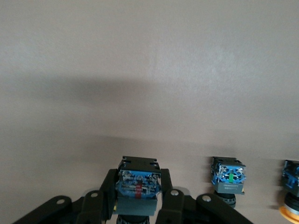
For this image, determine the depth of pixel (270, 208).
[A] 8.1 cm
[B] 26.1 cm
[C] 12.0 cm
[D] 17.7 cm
[B]
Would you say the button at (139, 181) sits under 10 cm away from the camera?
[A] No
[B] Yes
[A]
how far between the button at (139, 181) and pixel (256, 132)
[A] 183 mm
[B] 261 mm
[A]
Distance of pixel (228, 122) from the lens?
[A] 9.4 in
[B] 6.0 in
[A]
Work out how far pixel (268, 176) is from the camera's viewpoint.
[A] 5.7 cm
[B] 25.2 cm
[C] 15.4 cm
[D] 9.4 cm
[B]
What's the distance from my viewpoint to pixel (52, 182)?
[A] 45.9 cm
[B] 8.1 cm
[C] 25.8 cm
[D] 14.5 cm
[C]
